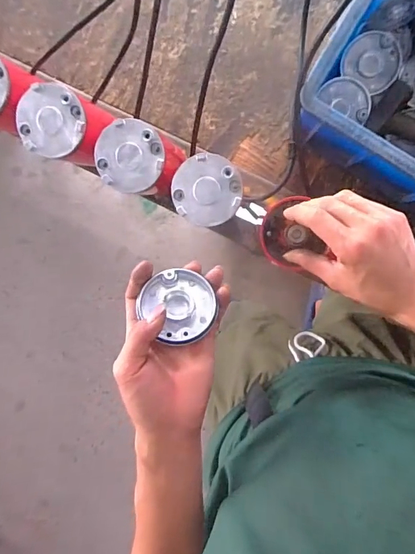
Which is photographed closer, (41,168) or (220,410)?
(220,410)

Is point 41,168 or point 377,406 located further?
point 41,168

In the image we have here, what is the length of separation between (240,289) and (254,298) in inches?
2.47

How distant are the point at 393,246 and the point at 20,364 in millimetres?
1564

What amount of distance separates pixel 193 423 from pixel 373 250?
0.715 ft

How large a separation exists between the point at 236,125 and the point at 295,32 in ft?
0.471

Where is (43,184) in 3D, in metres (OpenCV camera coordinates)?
(-0.604, -0.340, 1.452)

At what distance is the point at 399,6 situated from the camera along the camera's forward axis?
48.6 centimetres

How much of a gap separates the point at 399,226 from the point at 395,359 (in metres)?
0.214

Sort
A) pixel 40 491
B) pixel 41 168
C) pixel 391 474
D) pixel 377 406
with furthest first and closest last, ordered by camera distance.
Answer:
pixel 40 491, pixel 41 168, pixel 377 406, pixel 391 474

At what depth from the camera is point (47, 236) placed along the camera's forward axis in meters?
1.506

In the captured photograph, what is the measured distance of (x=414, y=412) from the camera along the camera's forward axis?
372mm

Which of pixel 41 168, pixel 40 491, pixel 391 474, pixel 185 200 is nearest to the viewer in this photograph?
pixel 391 474

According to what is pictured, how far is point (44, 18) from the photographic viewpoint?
1.900 ft

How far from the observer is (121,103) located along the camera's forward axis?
0.586 m

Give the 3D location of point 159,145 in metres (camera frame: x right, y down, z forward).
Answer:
(-0.051, -0.140, 0.418)

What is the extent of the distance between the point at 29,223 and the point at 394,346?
1.358 meters

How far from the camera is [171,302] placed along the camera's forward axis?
376mm

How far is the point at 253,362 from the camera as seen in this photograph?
566 millimetres

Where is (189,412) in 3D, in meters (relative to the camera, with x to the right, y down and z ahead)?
(-0.016, 0.117, 0.341)

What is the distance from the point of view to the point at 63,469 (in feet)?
5.632

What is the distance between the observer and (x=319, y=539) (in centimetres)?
28.0

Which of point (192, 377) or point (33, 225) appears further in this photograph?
point (33, 225)
